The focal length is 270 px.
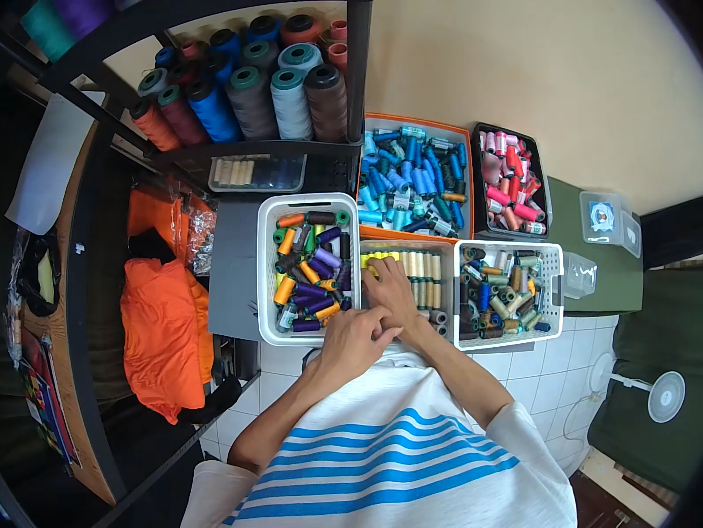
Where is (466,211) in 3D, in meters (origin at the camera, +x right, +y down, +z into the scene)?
(0.243, -0.111, 0.530)

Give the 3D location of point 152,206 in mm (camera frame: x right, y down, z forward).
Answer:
(-545, -160, 584)

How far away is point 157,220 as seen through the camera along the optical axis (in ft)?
1.94

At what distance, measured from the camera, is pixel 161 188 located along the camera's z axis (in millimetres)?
608

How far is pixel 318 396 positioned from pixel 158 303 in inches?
22.28

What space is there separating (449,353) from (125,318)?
0.87m

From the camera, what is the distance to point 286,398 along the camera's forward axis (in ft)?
1.15

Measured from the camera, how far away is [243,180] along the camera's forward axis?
1.546ft

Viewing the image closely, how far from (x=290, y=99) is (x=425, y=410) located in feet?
1.36

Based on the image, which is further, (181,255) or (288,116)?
(181,255)

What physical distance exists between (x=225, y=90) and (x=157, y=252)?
2.173 ft

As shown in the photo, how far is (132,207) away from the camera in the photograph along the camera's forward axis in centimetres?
59.3

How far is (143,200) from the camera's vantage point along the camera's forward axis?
58.6 centimetres

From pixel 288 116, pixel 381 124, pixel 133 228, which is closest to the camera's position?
pixel 288 116

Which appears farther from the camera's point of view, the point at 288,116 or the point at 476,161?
the point at 476,161

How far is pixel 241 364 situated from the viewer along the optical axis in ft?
4.08

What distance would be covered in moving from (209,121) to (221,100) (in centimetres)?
3.4

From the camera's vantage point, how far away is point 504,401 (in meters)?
0.35

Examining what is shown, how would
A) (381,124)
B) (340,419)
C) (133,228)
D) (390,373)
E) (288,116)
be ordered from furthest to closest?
(133,228) → (381,124) → (390,373) → (340,419) → (288,116)

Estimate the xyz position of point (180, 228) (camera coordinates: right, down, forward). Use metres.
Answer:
(-0.465, -0.100, 0.631)

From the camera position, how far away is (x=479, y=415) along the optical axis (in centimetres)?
36.7

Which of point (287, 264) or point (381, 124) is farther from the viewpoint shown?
point (381, 124)

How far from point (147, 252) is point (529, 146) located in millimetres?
1103
